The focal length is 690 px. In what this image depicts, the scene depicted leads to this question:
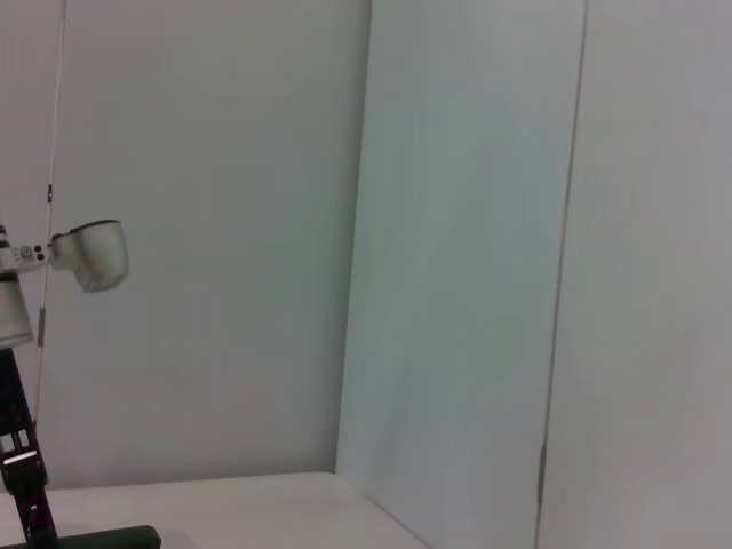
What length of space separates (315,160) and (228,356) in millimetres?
297

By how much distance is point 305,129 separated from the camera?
96.3cm

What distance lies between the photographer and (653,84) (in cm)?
54.7

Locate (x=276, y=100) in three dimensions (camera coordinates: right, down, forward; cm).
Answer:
(-13.2, -23.8, 93.9)

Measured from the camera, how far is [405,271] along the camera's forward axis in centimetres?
85.2

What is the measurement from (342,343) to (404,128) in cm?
33.4

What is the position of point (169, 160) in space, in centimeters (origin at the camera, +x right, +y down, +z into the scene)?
(-25.8, -14.6, 88.1)

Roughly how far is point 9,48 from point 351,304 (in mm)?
516

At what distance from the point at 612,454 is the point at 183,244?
58.4 cm

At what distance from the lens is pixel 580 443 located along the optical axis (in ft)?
1.93

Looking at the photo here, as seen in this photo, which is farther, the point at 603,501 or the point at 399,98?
the point at 399,98

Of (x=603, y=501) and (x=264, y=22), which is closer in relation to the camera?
(x=603, y=501)

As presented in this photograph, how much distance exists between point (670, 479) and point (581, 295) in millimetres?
162

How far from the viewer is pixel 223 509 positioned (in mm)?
834

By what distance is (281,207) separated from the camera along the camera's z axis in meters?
0.96

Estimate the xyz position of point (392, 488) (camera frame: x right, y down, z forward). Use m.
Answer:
(0.023, 0.261, 0.853)

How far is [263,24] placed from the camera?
92.1 centimetres

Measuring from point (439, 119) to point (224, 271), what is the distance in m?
0.35

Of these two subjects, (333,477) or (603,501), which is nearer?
(603,501)

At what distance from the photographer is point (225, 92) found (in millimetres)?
906

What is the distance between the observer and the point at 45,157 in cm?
81.5
